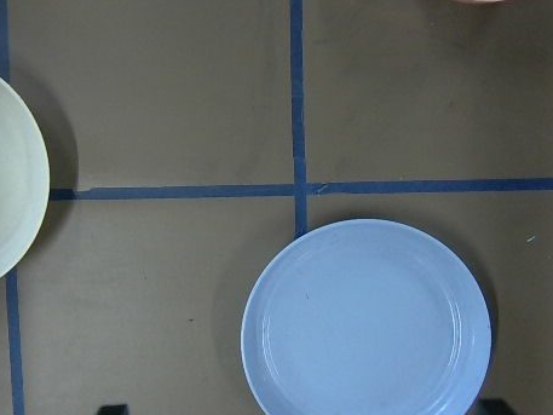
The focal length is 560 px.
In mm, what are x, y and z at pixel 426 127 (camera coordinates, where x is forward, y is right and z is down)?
(468, 123, -66)

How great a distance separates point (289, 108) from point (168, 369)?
24.5 cm

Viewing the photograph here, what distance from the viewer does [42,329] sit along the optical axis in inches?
18.85

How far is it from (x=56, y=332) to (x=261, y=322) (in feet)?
0.586

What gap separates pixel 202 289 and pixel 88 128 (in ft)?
0.544

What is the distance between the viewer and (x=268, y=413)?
0.460m

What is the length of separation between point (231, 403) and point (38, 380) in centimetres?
17.0

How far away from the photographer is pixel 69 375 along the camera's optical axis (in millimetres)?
481

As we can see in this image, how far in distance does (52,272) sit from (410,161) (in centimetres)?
31.7

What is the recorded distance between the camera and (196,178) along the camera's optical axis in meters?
0.471

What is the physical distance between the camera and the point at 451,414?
0.468 meters

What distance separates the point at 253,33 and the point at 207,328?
251 mm

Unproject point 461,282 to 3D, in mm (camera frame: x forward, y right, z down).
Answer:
(461, 150, 61)

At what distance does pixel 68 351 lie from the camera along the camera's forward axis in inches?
18.90

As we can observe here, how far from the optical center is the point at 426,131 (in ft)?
1.536

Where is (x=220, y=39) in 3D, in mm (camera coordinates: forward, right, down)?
(463, -46, -139)

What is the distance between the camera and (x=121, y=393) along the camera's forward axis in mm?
483

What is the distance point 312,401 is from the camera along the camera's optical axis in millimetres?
478
